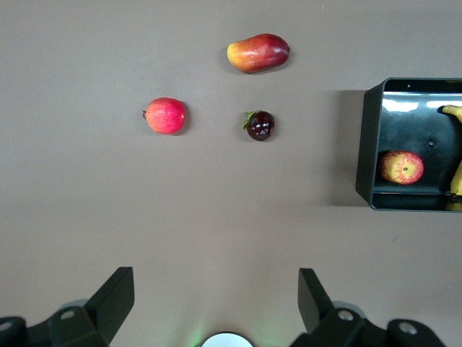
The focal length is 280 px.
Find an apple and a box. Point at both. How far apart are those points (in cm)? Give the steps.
Apple: at (401, 166), depth ~ 54.4 cm
Box: at (366, 144), depth ~ 56.2 cm
Difference across the image ~ 7.6 cm
Depth difference = 56.2 - 54.4 = 1.8 cm
Total distance = sqrt(difference across the image**2 + depth difference**2) = sqrt(7.6**2 + 1.8**2) = 7.8 cm
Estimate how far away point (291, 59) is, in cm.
58.4
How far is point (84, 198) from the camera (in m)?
0.668
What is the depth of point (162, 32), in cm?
58.7
